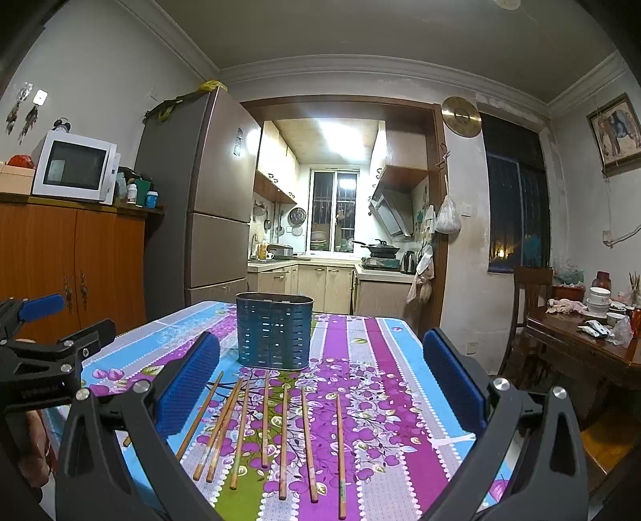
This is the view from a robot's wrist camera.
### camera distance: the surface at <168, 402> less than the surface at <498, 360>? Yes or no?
Yes

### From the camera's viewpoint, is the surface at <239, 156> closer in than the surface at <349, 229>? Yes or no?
Yes

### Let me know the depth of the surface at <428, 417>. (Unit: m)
Its depth is about 0.30m.

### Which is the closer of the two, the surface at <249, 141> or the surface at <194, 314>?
The surface at <194, 314>, I think.

